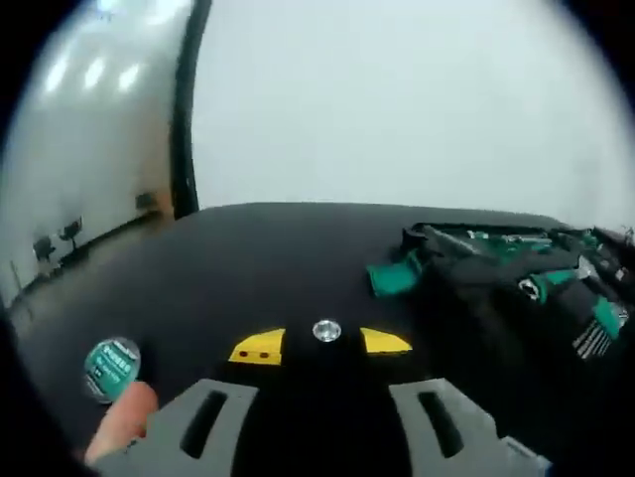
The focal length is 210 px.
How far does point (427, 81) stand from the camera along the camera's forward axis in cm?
37.4

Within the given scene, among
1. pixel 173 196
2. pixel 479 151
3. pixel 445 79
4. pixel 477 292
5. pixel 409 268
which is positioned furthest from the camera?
pixel 173 196

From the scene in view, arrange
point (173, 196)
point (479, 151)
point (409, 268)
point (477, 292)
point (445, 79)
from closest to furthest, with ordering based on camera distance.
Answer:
point (477, 292) → point (409, 268) → point (445, 79) → point (479, 151) → point (173, 196)

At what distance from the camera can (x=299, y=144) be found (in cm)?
46.6

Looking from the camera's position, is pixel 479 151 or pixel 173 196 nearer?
pixel 479 151

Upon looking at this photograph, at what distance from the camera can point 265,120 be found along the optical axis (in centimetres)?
44.8

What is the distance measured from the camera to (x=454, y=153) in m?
0.436

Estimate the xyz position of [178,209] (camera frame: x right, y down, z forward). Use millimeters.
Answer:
(-421, -85, 511)

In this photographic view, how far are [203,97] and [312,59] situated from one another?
0.312 metres

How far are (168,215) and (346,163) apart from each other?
19.95 inches

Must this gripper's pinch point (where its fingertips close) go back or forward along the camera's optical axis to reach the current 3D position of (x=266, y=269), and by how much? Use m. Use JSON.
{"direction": "forward", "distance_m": 0.051}

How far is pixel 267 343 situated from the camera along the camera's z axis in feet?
0.298

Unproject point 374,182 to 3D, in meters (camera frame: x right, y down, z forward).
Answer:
(0.128, -0.134, 0.485)

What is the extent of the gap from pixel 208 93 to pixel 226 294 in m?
0.574

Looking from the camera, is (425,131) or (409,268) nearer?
(409,268)

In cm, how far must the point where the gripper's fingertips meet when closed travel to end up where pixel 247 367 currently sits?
5.9

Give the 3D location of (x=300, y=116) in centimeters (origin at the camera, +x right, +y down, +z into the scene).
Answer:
(-5.1, -28.9, 44.1)

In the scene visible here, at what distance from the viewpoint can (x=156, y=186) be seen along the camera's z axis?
0.425m

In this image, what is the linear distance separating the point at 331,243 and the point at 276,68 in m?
0.483

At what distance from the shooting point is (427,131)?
0.426 m

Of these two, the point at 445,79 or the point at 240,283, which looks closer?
the point at 240,283

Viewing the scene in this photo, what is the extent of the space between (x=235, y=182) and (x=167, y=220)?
9.17 inches

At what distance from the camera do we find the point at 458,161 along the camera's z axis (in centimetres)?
44.1

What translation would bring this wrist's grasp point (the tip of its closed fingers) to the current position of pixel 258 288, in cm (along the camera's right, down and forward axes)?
(-4.5, -1.3, 2.6)

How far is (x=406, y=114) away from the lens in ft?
1.369

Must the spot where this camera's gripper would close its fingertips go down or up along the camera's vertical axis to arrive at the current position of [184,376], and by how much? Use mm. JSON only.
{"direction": "down", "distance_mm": 20}

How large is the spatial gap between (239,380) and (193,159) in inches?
23.77
